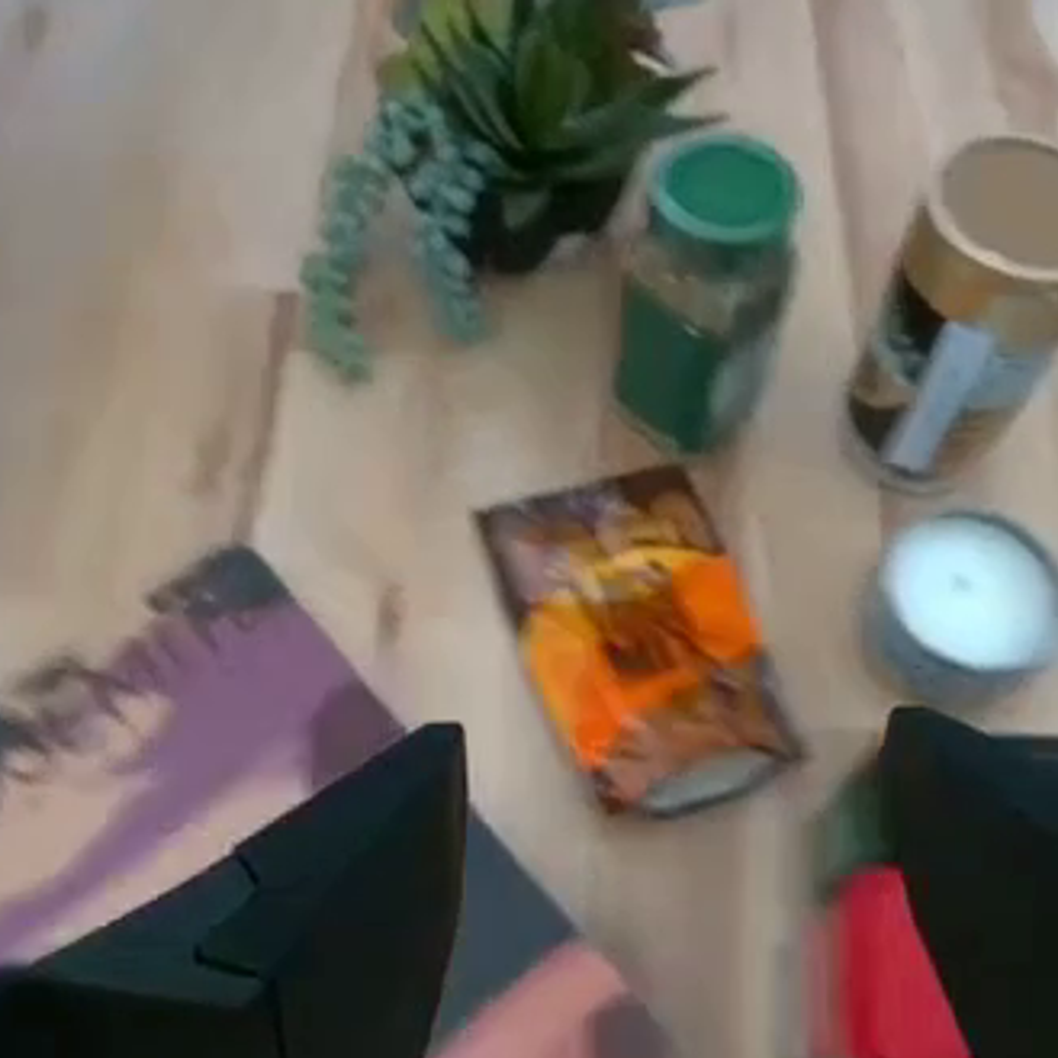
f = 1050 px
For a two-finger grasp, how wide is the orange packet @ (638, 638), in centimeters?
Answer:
roughly 7.7 centimeters
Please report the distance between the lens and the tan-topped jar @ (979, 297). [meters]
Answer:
I'd estimate 0.297 meters.
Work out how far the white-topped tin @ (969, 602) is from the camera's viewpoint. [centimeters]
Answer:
Maybe 33.2 centimeters.
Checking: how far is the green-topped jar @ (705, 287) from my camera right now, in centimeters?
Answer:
I'd estimate 31.0 centimeters.
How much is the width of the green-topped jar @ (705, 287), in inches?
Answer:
About 2.0 inches.
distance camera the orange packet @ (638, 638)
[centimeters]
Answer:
33.8 centimeters, roughly.
